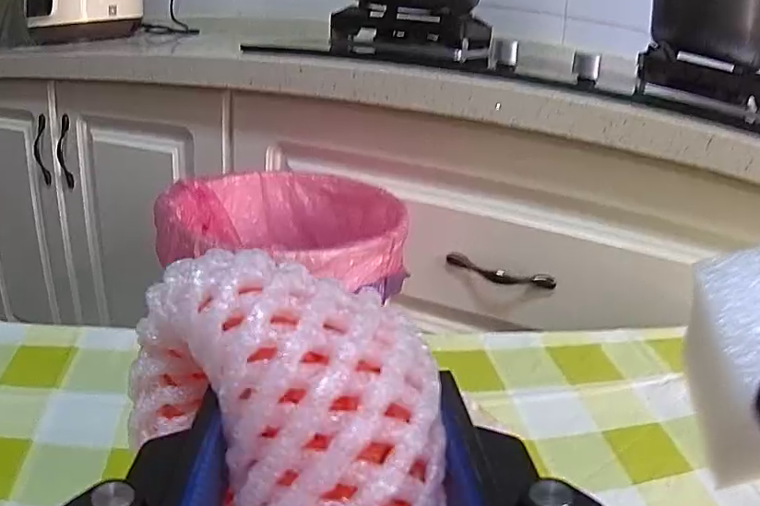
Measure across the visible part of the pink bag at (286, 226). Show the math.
Real span ≈ 24.5 cm
Opposite edges: (154, 205), (406, 245)
Span in the image = √((406 − 154)² + (245 − 205)²) = 255 px
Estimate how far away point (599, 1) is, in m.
0.944
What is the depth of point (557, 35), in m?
1.006
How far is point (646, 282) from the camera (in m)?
0.552
